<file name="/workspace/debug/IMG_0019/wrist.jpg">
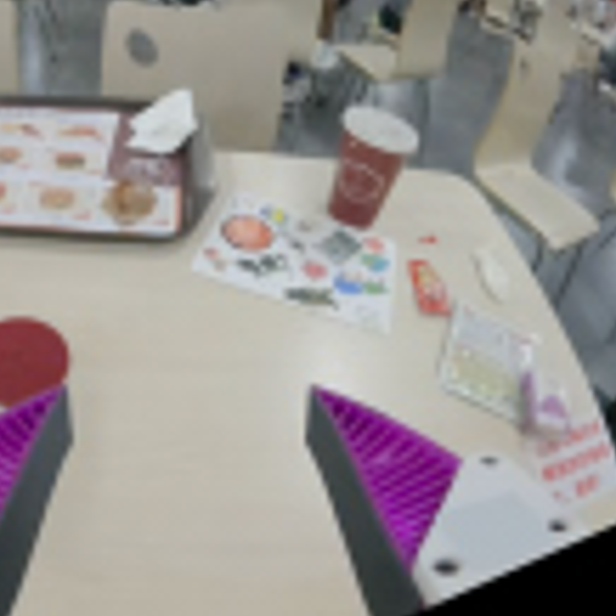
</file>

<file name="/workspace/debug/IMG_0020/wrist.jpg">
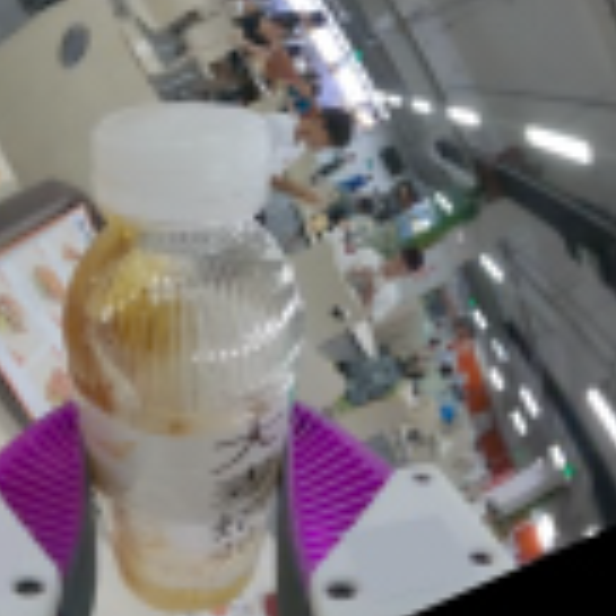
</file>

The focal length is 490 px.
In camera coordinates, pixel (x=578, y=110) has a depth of 412 cm.
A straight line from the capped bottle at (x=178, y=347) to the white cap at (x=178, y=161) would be 3 cm long.
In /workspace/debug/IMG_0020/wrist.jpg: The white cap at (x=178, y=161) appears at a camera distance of 8 cm.
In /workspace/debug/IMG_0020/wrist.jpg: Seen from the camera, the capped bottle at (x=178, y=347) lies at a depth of 9 cm.
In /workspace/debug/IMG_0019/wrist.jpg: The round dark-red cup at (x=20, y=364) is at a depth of 36 cm.
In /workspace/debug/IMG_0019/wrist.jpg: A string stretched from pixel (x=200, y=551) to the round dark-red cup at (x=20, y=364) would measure 21 cm.
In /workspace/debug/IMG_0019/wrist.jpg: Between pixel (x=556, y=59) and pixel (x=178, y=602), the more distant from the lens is pixel (x=556, y=59).
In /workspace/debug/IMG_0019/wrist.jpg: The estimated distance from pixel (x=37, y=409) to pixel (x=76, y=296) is 33 cm.
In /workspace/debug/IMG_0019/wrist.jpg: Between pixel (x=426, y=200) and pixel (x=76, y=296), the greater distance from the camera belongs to pixel (x=426, y=200).
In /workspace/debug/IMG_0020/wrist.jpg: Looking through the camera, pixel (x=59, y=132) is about 64 cm away.
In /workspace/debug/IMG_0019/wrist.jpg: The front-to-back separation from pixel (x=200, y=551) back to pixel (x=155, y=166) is 26 cm.
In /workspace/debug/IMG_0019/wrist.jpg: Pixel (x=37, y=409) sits 12 cm from the camera.
